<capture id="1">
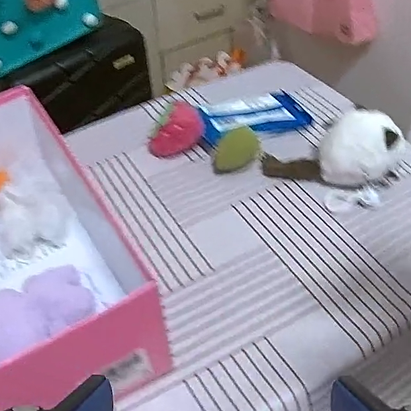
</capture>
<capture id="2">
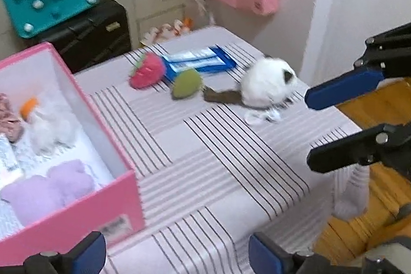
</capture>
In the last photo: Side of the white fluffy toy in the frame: left.
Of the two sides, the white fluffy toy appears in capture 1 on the left.
